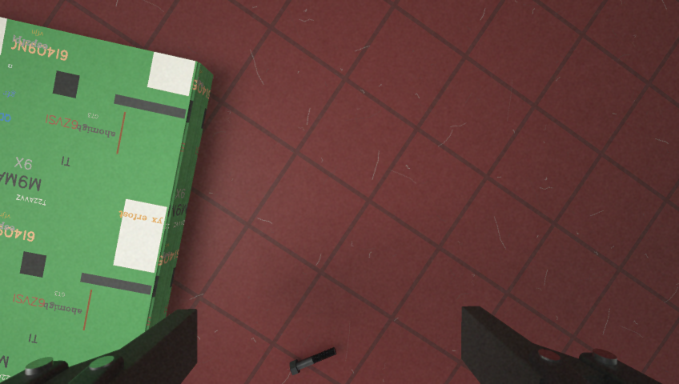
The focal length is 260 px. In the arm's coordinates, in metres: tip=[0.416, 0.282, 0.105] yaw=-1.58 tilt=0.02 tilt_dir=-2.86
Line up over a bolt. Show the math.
Bolt: at (311, 360)
Going straight down, the gripper lands at: (331, 293)
Gap right in the picture ≈ -0.011 m
Gap up in the picture ≈ -0.033 m
Picture right, in the arm's axes = (cos(yaw), sin(yaw)) = (cos(-1.58), sin(-1.58)) = (-0.009, -1.000)
Picture up, in the arm's axes = (-sin(yaw), cos(yaw)) = (1.000, -0.009)
Move = gap right · picture right + gap up · picture up = -0.011 · (-0.009, -1.000) + (-0.033) · (1.000, -0.009) = (-0.033, 0.011) m
New position = tip + move = (0.416, 0.282) + (-0.033, 0.011) = (0.383, 0.293) m
Length of the move = √((-0.033)² + 0.011²) = 0.035 m
Lined up before the move (within 0.02 m)? 0.035 ≥ 0.02, so no
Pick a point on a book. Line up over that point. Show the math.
Book: at (90, 190)
Going straight down, the gripper lands at: (331, 293)
Gap right in the picture ≈ -0.112 m
Gap up in the picture ≈ 0.057 m
Picture right, in the arm's axes = (cos(yaw), sin(yaw)) = (cos(-1.58), sin(-1.58)) = (-0.009, -1.000)
Picture up, in the arm's axes = (-sin(yaw), cos(yaw)) = (1.000, -0.009)
Move = gap right · picture right + gap up · picture up = -0.112 · (-0.009, -1.000) + 0.057 · (1.000, -0.009) = (0.058, 0.111) m
New position = tip + move = (0.416, 0.282) + (0.058, 0.111) = (0.474, 0.393) m
Length of the move = √(0.058² + 0.111²) = 0.125 m
Lined up before the move (within 0.02 m)? 0.125 ≥ 0.02, so no
